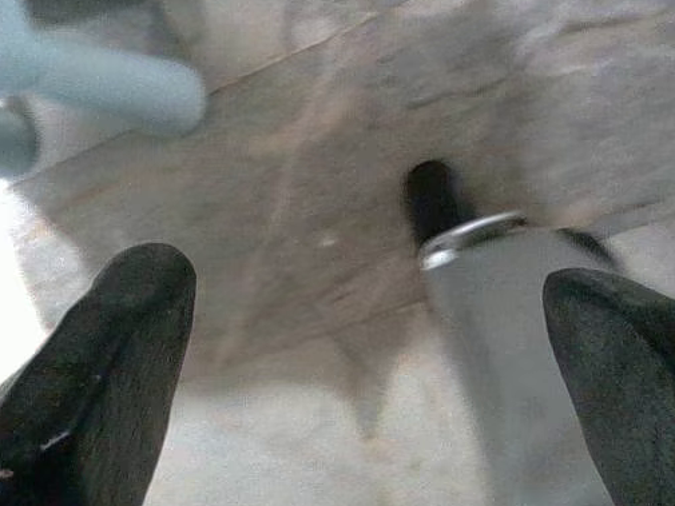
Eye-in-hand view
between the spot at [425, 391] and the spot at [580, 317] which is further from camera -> The spot at [425, 391]
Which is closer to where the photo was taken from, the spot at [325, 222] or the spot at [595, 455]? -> The spot at [595, 455]
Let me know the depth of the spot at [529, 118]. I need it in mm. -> ~564 mm
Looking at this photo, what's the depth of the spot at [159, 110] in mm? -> ~553 mm
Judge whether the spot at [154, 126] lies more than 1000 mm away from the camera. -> No
